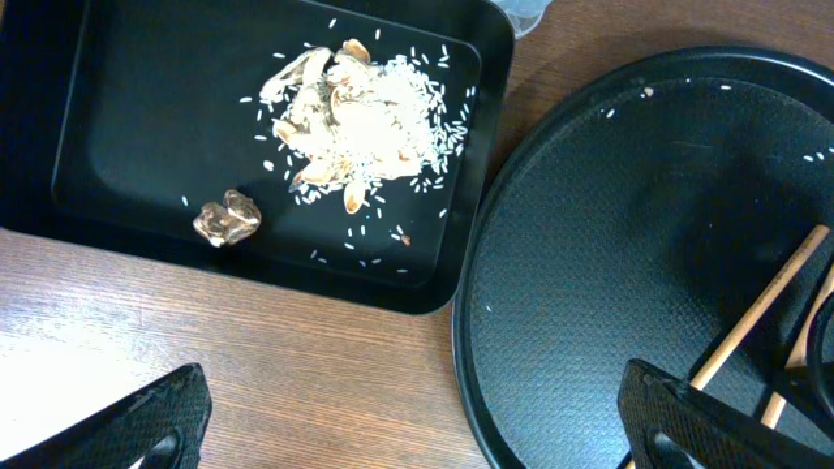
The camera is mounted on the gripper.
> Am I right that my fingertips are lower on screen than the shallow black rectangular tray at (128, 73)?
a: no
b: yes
b
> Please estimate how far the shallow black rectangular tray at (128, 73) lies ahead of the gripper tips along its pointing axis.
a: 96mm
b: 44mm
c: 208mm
c
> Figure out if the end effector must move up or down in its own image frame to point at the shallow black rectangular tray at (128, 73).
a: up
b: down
a
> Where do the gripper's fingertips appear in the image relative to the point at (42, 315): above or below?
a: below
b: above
a
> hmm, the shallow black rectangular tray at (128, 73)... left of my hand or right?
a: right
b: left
b
